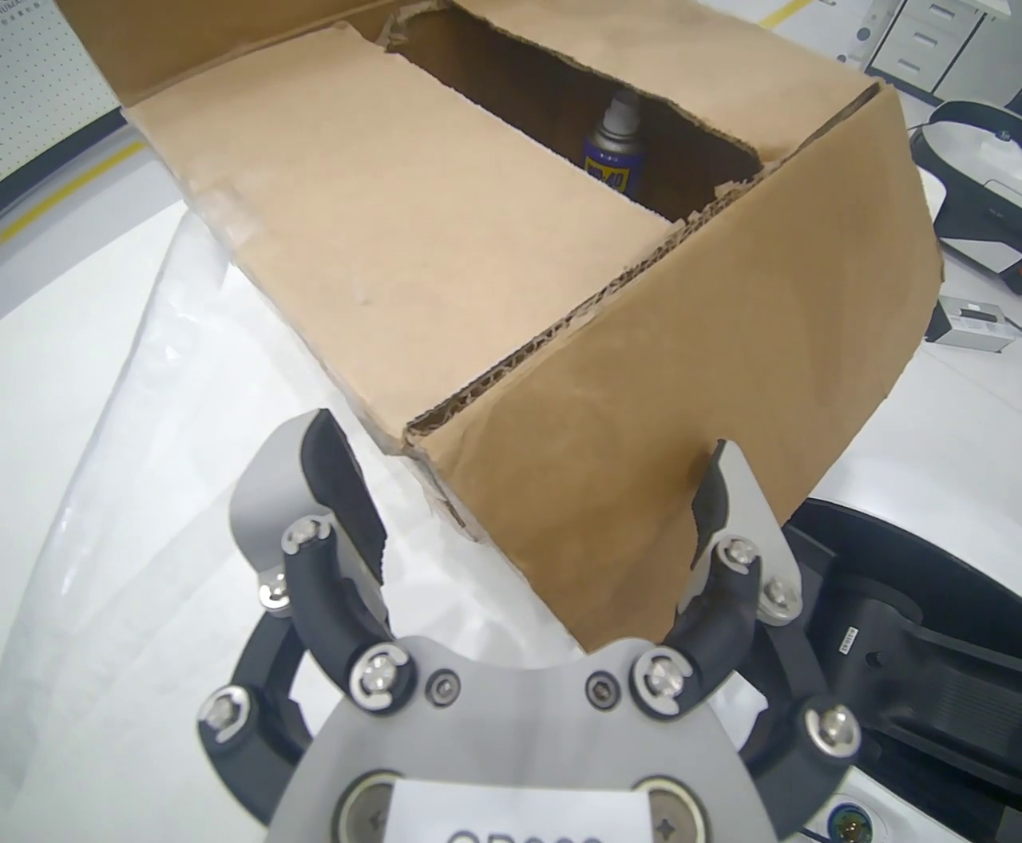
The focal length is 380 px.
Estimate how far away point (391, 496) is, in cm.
24.2
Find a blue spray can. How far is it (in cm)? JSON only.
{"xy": [612, 152], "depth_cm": 26.0}
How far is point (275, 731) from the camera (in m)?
0.063
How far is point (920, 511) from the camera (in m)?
0.521
